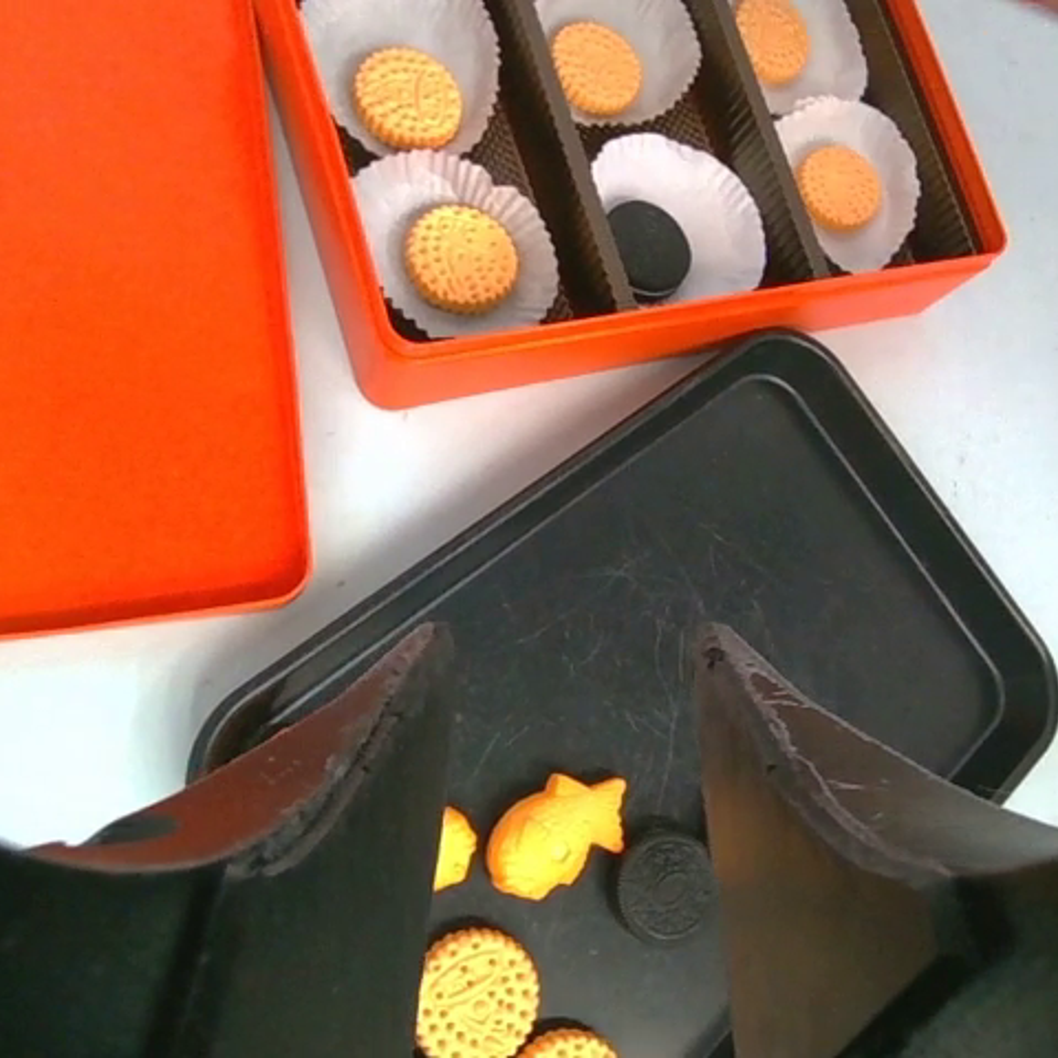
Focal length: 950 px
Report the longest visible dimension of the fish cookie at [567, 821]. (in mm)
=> around 63 millimetres
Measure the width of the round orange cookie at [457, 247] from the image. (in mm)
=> around 49 millimetres
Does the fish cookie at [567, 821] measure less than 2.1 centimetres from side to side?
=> nope
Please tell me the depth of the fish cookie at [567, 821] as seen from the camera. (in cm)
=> around 36.4 centimetres
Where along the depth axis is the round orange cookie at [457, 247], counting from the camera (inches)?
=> around 15.9 inches
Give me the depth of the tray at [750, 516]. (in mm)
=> around 443 millimetres
